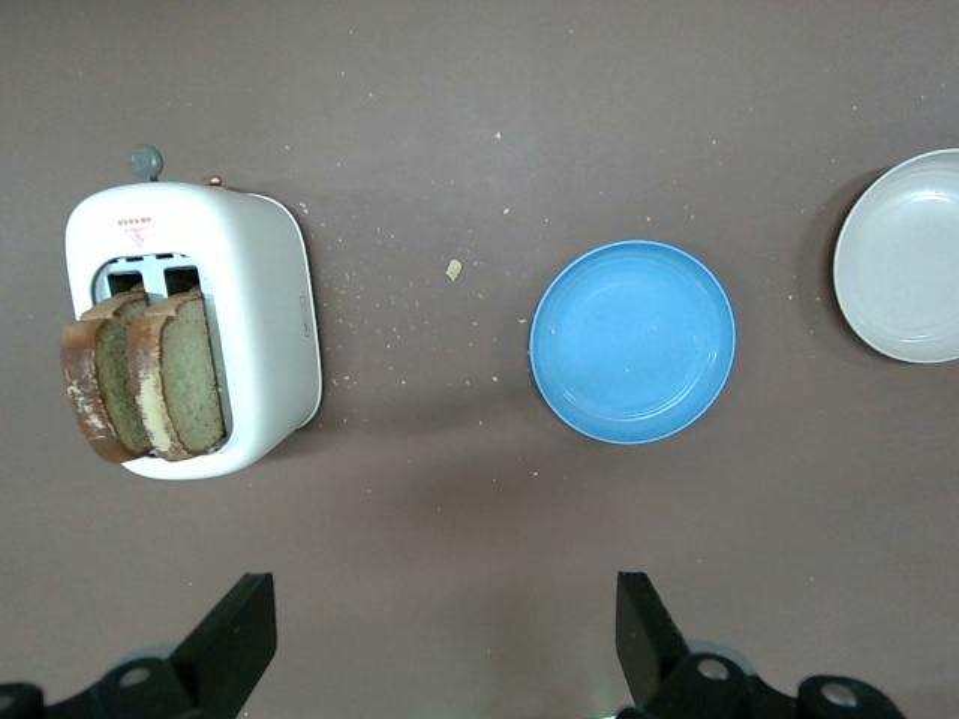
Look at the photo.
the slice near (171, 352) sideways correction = Left: 19 centimetres.
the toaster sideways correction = Left: 21 centimetres.
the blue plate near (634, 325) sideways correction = Right: 16 centimetres.
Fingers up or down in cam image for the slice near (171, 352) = Up.
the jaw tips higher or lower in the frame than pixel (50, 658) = Higher.
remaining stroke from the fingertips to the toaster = 25 centimetres.
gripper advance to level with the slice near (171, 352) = 21 centimetres.
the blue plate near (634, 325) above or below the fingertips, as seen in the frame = Above.
